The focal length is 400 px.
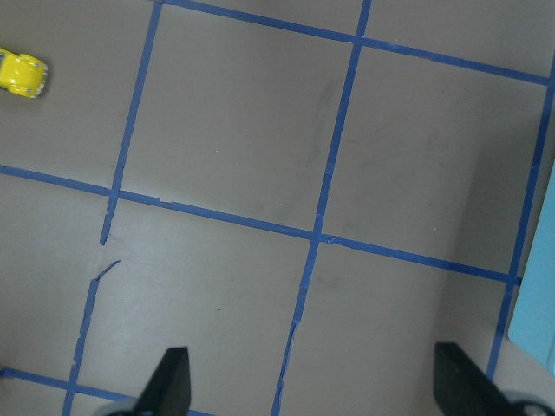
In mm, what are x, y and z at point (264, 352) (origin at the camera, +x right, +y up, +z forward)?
(-18, -173, 484)

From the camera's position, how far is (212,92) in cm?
48.5

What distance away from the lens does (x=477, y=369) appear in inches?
4.85

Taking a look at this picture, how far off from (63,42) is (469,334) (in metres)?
0.604

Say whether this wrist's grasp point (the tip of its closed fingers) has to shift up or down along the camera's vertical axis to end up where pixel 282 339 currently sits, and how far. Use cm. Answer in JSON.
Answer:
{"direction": "down", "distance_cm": 10.0}

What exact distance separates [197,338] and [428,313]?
0.279 metres

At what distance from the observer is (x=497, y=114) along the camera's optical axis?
0.482 metres

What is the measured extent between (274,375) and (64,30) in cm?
48.9

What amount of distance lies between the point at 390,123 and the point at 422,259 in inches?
6.59

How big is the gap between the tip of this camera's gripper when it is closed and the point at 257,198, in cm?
33.3

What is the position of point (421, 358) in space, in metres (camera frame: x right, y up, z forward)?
(0.171, -0.180, 0.483)

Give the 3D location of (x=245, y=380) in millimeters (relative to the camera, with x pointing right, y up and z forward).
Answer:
(-40, -208, 485)

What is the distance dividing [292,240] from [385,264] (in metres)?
0.115

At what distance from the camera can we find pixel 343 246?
0.483 m

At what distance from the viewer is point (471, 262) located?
0.482 m

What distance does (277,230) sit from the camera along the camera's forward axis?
19.05 inches

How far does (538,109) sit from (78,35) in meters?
0.562

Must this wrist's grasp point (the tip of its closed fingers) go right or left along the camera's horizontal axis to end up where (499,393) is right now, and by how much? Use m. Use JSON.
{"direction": "right", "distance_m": 0.050}

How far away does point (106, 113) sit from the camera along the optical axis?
486 millimetres

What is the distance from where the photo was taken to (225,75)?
48.4 cm

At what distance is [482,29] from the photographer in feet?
1.580

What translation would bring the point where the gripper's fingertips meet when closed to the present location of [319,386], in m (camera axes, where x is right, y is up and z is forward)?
(0.037, -0.157, 0.324)
